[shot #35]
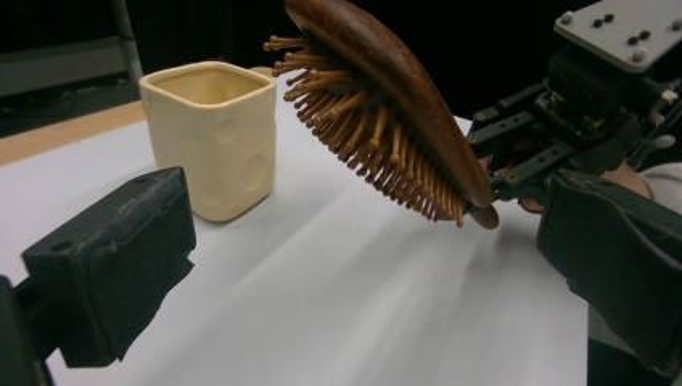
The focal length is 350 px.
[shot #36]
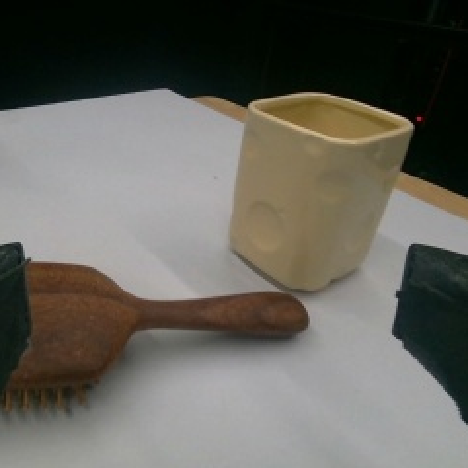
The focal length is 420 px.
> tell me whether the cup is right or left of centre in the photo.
right
